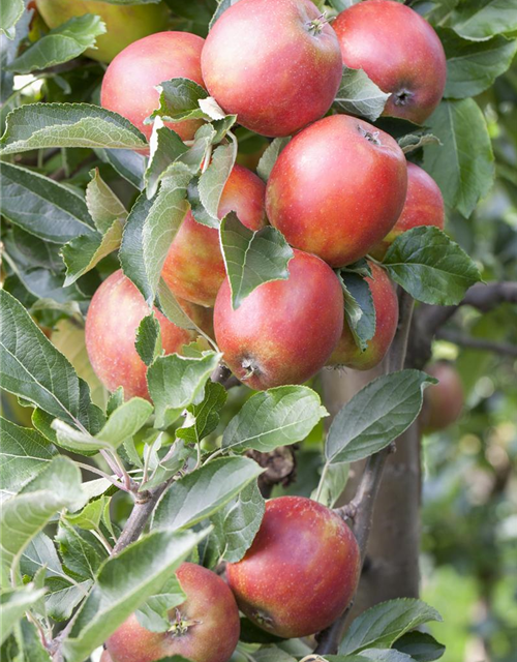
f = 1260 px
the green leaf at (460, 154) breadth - 4.1 cm
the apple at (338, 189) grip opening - 6.6 cm
